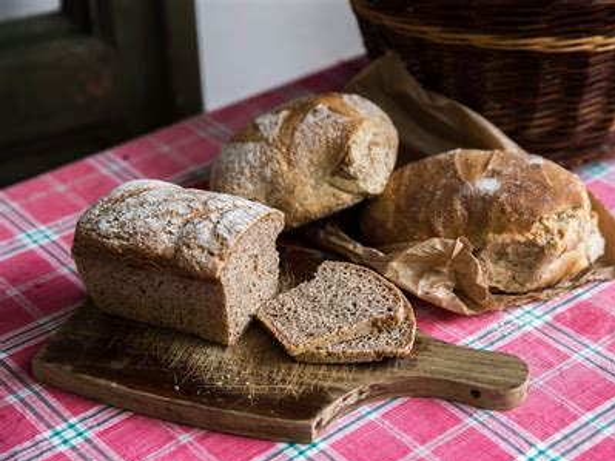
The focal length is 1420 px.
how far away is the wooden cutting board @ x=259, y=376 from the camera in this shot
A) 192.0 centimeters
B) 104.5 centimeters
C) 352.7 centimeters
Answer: B
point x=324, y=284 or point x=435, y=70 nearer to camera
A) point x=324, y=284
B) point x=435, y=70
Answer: A
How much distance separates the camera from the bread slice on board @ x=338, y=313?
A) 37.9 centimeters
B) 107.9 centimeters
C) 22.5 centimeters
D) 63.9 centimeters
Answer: B
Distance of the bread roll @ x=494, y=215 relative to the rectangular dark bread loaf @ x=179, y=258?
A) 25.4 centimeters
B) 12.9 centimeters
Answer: A
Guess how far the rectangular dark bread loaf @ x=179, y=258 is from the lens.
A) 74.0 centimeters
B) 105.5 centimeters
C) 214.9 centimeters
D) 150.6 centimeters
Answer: B
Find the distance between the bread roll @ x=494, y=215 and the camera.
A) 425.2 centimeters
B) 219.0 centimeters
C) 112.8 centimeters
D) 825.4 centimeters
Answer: C
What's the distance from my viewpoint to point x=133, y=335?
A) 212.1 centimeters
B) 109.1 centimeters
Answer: B
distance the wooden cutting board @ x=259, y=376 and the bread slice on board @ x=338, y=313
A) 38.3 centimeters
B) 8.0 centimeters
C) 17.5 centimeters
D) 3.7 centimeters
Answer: B
